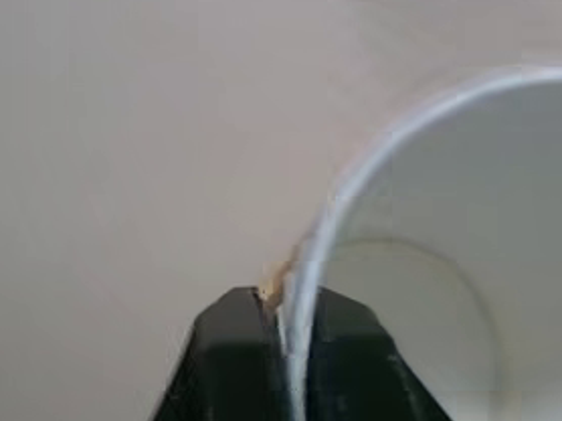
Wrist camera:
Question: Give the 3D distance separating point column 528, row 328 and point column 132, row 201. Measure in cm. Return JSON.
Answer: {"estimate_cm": 8.6}

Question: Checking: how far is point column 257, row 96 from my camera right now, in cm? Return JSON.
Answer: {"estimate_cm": 18.5}

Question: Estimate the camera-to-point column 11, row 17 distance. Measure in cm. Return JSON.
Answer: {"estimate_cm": 17.6}

